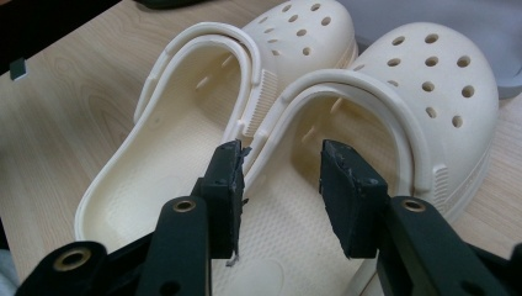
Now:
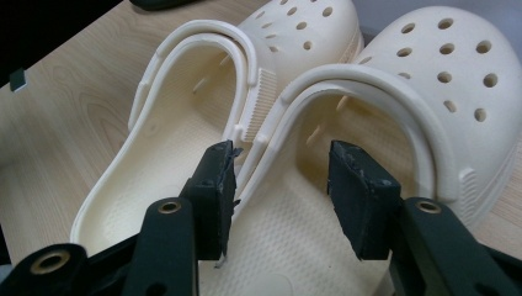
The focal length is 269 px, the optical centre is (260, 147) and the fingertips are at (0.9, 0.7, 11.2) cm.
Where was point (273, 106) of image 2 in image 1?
[273, 104]
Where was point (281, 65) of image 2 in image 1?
[281, 68]
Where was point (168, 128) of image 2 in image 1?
[171, 122]
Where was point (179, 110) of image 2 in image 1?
[182, 105]
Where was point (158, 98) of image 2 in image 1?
[163, 93]
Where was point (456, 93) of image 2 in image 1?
[437, 101]
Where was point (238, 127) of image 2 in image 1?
[240, 122]
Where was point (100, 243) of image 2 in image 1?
[102, 228]
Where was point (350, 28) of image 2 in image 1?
[346, 38]
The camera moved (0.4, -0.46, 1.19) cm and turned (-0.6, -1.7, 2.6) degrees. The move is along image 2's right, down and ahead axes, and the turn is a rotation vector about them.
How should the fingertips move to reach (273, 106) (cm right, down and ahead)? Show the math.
Same point in image 1: (273, 104)
Lens distortion: small
Corrected for the turn = (273, 104) rotated by (0.6, 1.7, -2.6) degrees = (279, 100)
Shift in x = 279 - 273 = 6 px, too small to triangulate
Estimated depth ≈ 12.5 cm
Right of the camera = (x - centre x) × depth / focal length = (273 - 260) × 12.5 / 269 = 0.6 cm
Down from the camera = (y - centre y) × depth / focal length = (106 - 147) × 12.5 / 269 = -1.9 cm
From the fingertips = (right, down, depth) - fingertips = (0.6, -1.9, 12.5) - (0.9, 0.7, 11.2) = (-0.3, -2.6, 1.3) cm
Between the fingers? no
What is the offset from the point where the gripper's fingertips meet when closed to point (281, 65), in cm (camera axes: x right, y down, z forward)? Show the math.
Same point in image 1: (281, 68)
Lens distortion: small
Corrected for the turn = (281, 68) rotated by (0.6, 1.7, -2.6) degrees = (285, 64)
Shift in x = 285 - 281 = 4 px, too small to triangulate
Estimated depth ≈ 16.5 cm
Right of the camera = (x - centre x) × depth / focal length = (281 - 260) × 16.5 / 269 = 1.3 cm
Down from the camera = (y - centre y) × depth / focal length = (65 - 147) × 16.5 / 269 = -5.0 cm
From the fingertips = (right, down, depth) - fingertips = (1.3, -5.0, 16.5) - (0.9, 0.7, 11.2) = (0.4, -5.7, 5.3) cm
Between the fingers? no
